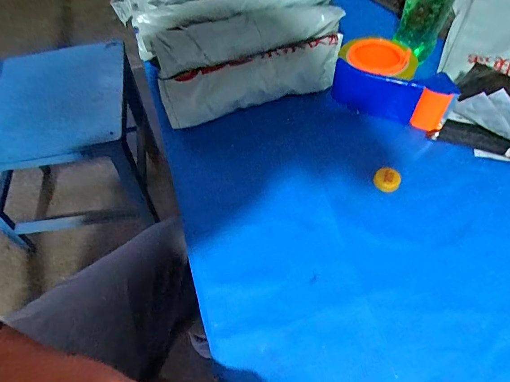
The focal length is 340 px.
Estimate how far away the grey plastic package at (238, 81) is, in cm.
47.0
